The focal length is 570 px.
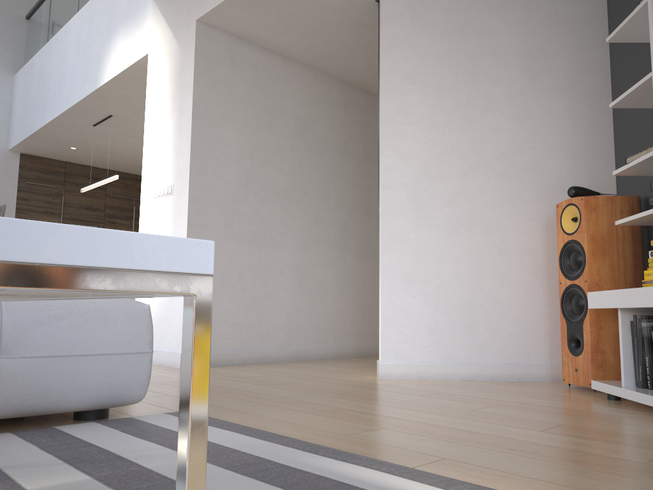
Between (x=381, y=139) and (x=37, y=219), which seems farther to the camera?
(x=37, y=219)

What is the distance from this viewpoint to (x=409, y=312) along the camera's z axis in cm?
339

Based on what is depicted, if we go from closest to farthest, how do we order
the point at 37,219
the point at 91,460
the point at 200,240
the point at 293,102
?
the point at 200,240, the point at 91,460, the point at 293,102, the point at 37,219

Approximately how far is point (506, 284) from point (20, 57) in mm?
7435

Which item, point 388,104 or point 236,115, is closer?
point 388,104

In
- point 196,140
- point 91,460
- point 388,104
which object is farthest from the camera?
point 196,140

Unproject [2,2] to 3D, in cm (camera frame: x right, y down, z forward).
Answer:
(-440, -329, 768)

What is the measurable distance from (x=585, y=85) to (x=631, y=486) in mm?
2883

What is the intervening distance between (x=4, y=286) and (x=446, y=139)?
10.9 feet

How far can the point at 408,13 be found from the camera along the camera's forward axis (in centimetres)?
362

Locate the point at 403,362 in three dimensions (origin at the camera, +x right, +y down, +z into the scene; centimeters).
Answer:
(45, 70, 335)

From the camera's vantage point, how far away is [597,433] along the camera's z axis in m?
1.85

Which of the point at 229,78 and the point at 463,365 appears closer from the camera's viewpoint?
the point at 463,365

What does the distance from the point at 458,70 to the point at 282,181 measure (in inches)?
65.9

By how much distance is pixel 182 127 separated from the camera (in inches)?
163

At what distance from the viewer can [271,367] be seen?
13.1ft

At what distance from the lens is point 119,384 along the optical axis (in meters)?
1.94

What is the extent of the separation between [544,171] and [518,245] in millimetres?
492

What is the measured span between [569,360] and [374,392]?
110cm

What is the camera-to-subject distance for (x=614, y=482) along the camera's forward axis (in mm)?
1304

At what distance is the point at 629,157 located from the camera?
8.74 feet

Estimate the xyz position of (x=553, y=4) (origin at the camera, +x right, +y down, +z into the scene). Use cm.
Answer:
(144, -153, 360)

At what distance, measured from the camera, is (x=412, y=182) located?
11.4ft
